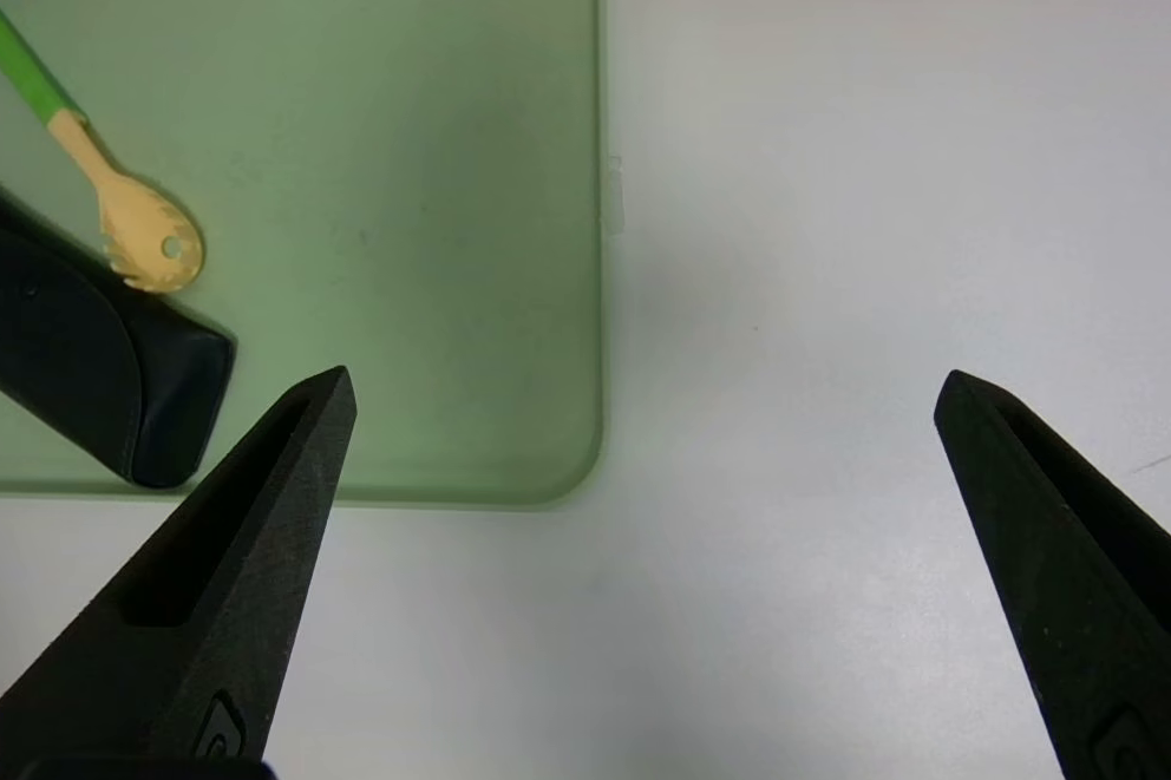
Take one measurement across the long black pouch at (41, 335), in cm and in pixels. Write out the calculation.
Physical size ≈ 6.9 cm
Edge pixels: (4, 392), (93, 258)
Size in the image = √((93 − 4)² + (392 − 258)²) = 161 px
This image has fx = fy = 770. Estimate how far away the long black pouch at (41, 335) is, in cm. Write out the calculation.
Distance = focal length × physical size ÷ size in the image = 770 × 6.9 ÷ 161 = 33.0 cm
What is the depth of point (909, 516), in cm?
29.0
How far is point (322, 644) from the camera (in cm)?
34.5
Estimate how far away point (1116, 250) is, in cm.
27.1
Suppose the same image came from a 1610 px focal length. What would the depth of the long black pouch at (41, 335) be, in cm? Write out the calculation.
Distance = focal length × physical size ÷ size in the image = 1610 × 6.9 ÷ 161 = 69.0 cm
